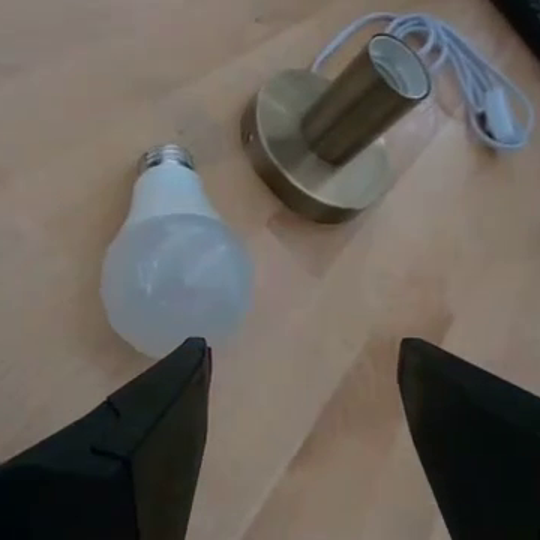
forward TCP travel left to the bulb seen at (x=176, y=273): 6cm.
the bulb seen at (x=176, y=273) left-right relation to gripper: Left.
